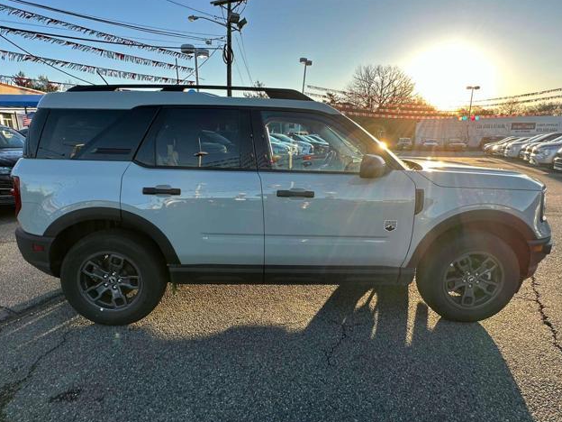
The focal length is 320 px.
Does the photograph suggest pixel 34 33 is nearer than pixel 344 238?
No

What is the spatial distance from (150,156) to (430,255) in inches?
99.3

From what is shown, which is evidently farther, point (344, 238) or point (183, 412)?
point (344, 238)

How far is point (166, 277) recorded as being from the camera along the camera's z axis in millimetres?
2868

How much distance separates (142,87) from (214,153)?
100cm

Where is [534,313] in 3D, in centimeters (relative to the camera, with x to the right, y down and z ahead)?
(242, 98, 310)

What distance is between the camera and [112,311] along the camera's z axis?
2.85 meters

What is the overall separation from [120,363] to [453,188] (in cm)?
292

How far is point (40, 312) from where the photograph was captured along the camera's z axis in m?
3.05

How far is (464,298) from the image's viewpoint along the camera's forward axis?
2900mm

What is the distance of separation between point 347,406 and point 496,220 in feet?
6.29

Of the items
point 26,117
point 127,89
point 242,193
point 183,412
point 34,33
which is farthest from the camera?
point 26,117

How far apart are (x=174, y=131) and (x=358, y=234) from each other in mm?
1752

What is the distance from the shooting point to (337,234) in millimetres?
2687

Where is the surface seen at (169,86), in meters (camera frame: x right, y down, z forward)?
(-0.98, -1.10, 2.85)

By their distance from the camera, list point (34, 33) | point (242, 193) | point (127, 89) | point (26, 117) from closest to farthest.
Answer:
point (242, 193), point (127, 89), point (34, 33), point (26, 117)

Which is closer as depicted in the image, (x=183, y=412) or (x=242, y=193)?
(x=183, y=412)

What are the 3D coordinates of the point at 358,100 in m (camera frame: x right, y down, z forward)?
(12.07, -17.10, 50.23)

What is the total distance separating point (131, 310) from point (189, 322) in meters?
0.50

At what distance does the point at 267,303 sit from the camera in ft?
10.6

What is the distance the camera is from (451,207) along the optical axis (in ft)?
8.77

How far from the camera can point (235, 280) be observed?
2802 millimetres

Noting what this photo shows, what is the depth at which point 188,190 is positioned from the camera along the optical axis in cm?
258
